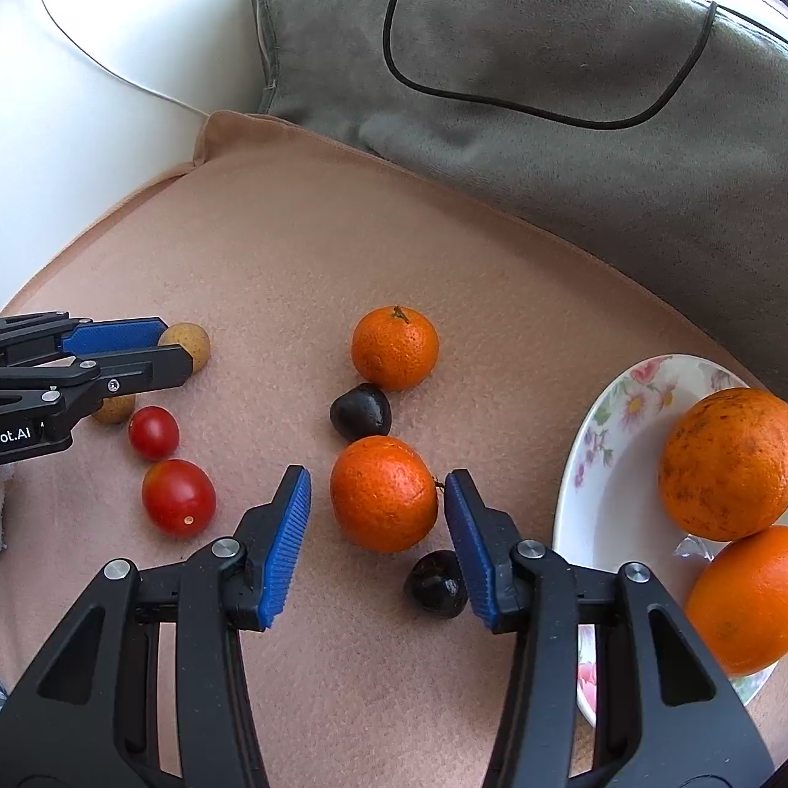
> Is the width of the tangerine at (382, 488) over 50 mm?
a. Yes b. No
b
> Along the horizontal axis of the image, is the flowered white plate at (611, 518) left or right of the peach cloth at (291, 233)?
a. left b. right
b
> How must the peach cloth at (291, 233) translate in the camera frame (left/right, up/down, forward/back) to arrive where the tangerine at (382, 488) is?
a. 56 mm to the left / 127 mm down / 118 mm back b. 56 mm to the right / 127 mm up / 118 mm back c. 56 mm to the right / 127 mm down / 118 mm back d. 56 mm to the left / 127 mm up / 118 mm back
c
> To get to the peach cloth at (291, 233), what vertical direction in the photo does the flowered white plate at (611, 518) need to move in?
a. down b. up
b
